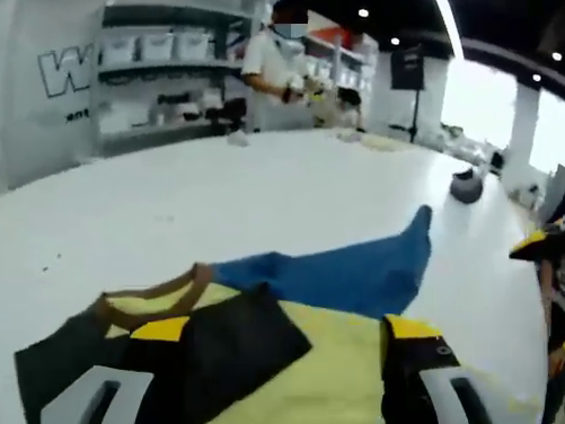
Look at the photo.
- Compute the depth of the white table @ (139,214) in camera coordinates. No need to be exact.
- Close to 37 centimetres.
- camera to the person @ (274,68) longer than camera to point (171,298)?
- Yes.
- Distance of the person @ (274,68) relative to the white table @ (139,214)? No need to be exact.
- 124 centimetres or so.
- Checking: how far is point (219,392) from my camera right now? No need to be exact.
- 14 centimetres from the camera.
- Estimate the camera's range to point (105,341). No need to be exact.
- That's 15 centimetres.
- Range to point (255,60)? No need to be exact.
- 118 centimetres, roughly.
